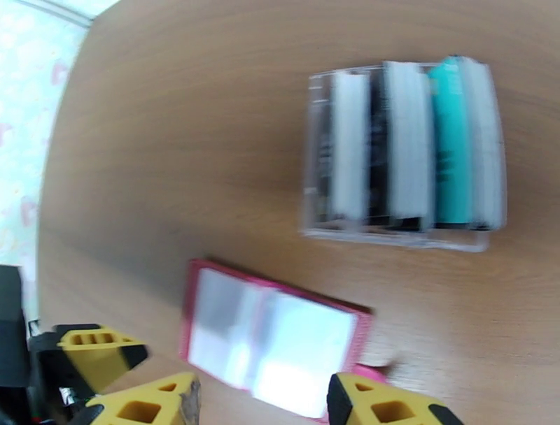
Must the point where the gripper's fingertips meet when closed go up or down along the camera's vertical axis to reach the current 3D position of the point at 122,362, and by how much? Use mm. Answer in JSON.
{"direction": "down", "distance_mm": 39}

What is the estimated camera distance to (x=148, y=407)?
0.064 m

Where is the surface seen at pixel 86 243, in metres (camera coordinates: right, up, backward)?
(-0.255, -0.017, -0.335)

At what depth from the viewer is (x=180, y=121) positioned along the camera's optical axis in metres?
0.267

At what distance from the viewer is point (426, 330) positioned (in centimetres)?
18.1

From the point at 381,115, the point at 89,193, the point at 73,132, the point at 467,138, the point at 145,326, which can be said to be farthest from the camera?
the point at 73,132

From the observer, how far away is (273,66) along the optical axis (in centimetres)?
22.8

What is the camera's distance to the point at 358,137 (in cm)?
14.8

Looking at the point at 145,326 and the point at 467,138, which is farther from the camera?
the point at 145,326

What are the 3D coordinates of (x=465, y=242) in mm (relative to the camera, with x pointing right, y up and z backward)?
(131, -8, -172)

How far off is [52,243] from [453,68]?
55.6cm

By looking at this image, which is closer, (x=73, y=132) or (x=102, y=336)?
(x=102, y=336)

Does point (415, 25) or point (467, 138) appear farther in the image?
point (415, 25)

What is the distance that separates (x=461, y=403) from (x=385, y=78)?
0.779ft

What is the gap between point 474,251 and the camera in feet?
0.554

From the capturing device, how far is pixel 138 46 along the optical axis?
308 mm

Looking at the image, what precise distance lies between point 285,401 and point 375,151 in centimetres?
20.6

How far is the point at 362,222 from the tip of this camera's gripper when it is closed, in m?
0.090

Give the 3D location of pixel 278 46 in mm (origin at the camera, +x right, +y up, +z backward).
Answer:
(3, 166, -226)

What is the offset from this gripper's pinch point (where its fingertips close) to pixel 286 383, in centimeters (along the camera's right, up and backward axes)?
(0.6, -7.5, -12.8)

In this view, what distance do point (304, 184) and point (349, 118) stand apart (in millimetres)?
77

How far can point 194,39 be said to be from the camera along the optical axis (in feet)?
0.872

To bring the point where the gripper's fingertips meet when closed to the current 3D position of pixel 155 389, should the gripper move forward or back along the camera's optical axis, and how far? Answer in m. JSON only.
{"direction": "back", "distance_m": 0.019}

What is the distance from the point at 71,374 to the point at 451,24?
392mm

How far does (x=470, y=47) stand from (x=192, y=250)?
306 mm

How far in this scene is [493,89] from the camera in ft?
0.509

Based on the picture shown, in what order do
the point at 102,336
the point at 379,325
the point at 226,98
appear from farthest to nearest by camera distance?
the point at 226,98 > the point at 379,325 > the point at 102,336
